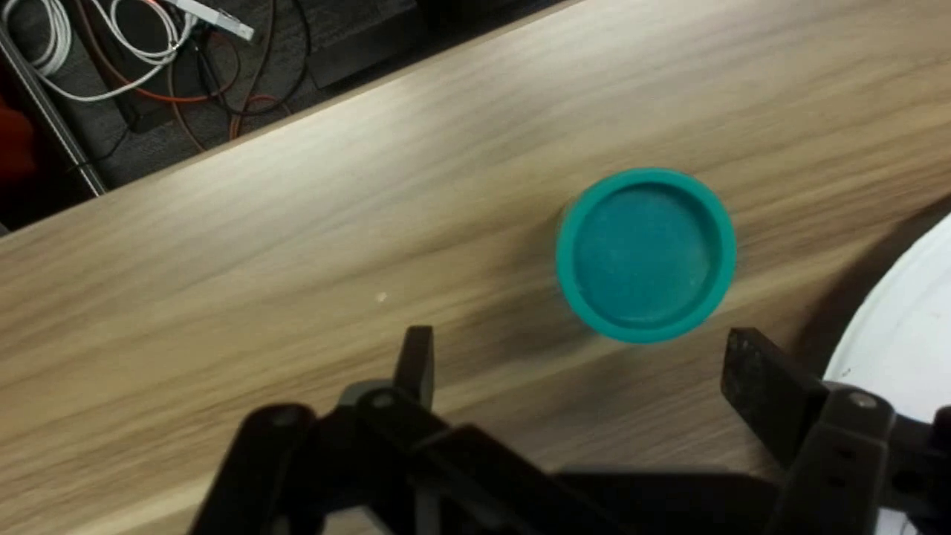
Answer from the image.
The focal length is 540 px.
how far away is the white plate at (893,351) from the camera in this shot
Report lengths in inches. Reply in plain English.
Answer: Measured from the camera, the white plate at (893,351) is 8.4 inches away.
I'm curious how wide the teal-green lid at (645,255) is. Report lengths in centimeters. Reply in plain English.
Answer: Width-wise, the teal-green lid at (645,255) comes in at 5.1 centimeters.
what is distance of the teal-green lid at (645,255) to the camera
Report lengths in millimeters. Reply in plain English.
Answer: From where the picture was taken, the teal-green lid at (645,255) is about 161 millimeters away.
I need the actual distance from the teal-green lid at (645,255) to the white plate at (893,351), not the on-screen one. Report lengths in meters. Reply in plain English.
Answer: The teal-green lid at (645,255) and the white plate at (893,351) sit about 0.130 meters from each other.
